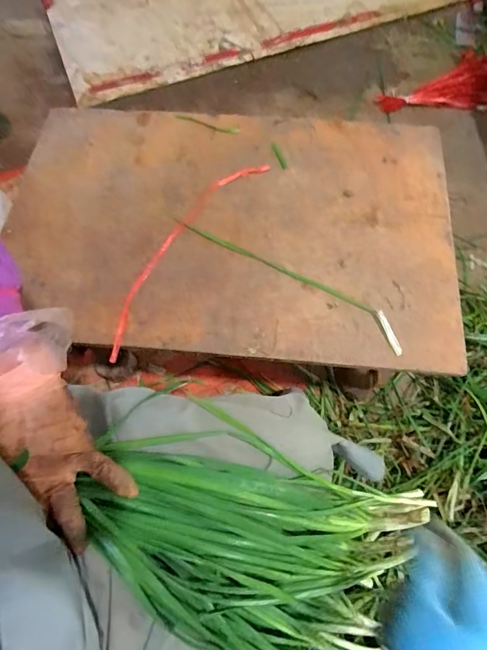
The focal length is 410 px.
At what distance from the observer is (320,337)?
1.627ft

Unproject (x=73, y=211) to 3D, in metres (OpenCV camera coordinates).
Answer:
(-0.246, -0.164, 0.594)

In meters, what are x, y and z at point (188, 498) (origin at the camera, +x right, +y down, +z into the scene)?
(-0.044, 0.140, 0.335)

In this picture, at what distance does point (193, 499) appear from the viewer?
335 millimetres

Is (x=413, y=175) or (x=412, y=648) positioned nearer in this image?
(x=412, y=648)

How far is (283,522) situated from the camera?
1.094 feet

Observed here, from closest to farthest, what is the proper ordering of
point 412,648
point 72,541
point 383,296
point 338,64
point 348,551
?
point 412,648, point 72,541, point 348,551, point 383,296, point 338,64

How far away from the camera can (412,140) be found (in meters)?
0.61

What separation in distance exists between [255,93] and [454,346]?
1.11m

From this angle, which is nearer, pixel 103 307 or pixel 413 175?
pixel 103 307

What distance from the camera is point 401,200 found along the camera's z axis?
57.0cm

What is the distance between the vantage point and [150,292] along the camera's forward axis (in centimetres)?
52.9

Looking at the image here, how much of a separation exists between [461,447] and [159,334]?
527mm

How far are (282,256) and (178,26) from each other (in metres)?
1.33

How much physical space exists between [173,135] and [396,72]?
89.2 cm

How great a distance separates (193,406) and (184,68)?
127.1cm

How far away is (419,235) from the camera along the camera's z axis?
1.796 ft

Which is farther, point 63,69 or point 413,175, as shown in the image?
point 63,69

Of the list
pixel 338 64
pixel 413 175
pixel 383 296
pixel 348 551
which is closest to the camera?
pixel 348 551

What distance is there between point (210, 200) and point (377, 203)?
239mm

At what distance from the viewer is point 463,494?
0.66m

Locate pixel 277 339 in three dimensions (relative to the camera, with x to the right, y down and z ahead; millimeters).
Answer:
(42, 18, 500)

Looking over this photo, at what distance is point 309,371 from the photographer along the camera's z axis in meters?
0.82
